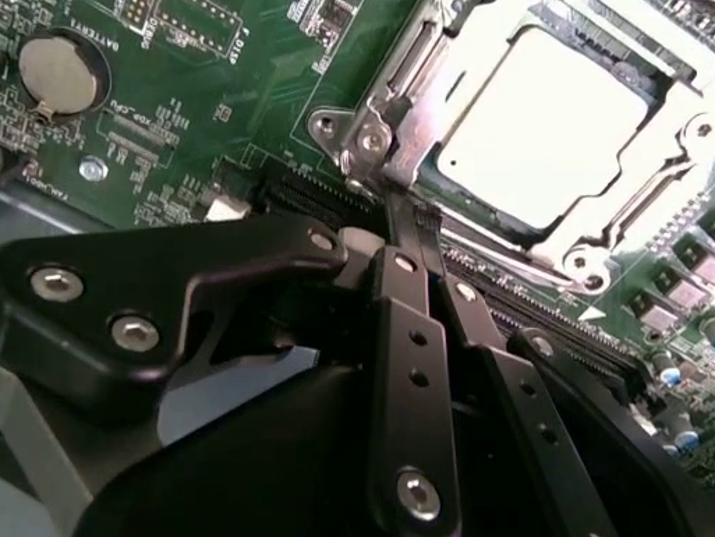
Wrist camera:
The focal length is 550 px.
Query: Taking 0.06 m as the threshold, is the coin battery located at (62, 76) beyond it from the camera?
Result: yes
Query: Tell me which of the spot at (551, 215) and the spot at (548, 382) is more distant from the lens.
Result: the spot at (551, 215)
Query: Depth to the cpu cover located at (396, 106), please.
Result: 0.139 m
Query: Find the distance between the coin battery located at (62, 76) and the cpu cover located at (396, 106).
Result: 0.087 m
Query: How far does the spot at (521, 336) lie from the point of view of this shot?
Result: 0.120 m
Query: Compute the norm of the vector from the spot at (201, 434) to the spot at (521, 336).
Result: 0.075 m
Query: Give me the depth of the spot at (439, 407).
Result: 0.080 m
